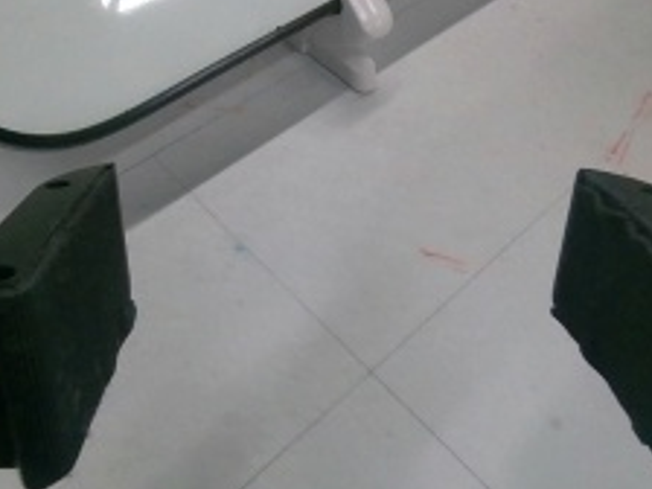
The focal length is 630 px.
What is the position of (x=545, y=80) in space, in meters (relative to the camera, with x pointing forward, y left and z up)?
(0.231, -0.078, 0.059)

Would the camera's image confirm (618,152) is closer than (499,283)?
No

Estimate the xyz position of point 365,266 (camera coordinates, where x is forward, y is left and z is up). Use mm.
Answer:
(178, -11, -6)

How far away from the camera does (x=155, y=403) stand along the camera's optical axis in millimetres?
149

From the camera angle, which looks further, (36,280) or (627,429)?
(627,429)

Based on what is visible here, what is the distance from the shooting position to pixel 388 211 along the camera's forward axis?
7.47 inches

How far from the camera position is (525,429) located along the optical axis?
0.157 meters

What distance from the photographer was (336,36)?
20.5cm

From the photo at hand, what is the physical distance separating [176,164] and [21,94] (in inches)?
2.07

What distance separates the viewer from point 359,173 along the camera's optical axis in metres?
0.196

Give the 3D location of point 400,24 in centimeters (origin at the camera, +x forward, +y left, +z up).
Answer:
(23.8, -2.7, 8.1)

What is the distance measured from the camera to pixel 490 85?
8.88 inches

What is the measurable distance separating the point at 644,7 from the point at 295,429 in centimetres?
22.6

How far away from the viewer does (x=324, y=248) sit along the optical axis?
7.07 inches

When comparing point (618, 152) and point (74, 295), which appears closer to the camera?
point (74, 295)

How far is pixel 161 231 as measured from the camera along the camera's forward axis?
0.176 m

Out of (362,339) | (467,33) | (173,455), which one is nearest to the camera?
(173,455)

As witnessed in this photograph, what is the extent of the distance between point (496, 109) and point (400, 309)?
0.089 m

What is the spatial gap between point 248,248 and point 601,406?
102mm

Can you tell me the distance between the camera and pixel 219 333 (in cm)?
16.1

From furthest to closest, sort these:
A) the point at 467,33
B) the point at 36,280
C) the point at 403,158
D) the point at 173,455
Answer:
the point at 467,33 → the point at 403,158 → the point at 173,455 → the point at 36,280

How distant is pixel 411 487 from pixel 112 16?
13.5cm

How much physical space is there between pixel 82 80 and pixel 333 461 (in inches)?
4.29
